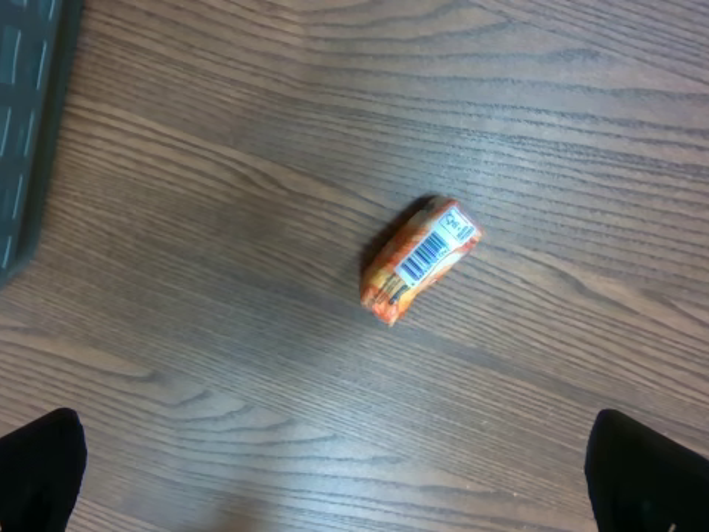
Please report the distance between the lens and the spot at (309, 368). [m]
0.324 meters.
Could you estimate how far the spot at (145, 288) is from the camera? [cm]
31.5 centimeters.
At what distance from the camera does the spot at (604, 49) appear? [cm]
28.3 centimeters.
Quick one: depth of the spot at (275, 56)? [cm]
28.5 centimeters.
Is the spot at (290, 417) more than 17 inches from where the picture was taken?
Nope.
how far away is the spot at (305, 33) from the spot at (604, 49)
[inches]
6.9 inches.
